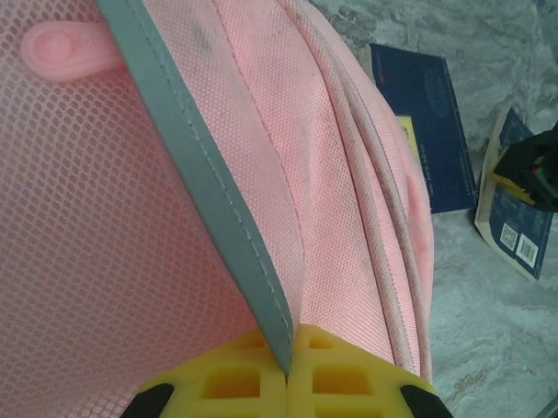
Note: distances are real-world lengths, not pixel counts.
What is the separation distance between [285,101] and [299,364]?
0.088 metres

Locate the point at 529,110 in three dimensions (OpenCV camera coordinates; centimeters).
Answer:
(35.9, -14.1, 51.0)

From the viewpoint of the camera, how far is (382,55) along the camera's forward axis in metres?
0.380

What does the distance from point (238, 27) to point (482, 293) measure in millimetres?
399

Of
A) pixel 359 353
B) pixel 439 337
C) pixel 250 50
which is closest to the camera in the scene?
pixel 359 353

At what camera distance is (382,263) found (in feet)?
0.444

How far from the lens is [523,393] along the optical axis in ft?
1.308

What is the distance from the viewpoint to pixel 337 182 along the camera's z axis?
0.439 ft

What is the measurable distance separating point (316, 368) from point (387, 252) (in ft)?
0.258

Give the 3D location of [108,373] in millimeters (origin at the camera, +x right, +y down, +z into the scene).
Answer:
(-52, 50, 109)

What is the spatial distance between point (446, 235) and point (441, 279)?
4.9 cm

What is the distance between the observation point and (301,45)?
0.451 feet

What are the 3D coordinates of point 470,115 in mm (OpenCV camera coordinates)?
(239, -117, 447)

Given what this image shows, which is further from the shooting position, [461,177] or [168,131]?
[461,177]

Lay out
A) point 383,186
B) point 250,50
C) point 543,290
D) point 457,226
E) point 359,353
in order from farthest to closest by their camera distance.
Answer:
1. point 543,290
2. point 457,226
3. point 383,186
4. point 250,50
5. point 359,353

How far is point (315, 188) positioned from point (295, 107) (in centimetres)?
3.0

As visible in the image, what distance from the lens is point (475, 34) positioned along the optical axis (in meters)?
0.486

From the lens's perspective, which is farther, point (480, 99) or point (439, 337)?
point (480, 99)

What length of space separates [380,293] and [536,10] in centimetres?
67.3

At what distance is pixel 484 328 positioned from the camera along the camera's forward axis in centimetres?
39.0

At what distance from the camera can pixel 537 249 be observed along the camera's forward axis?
1.465 ft

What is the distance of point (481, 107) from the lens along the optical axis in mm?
461

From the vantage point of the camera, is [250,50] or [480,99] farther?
[480,99]
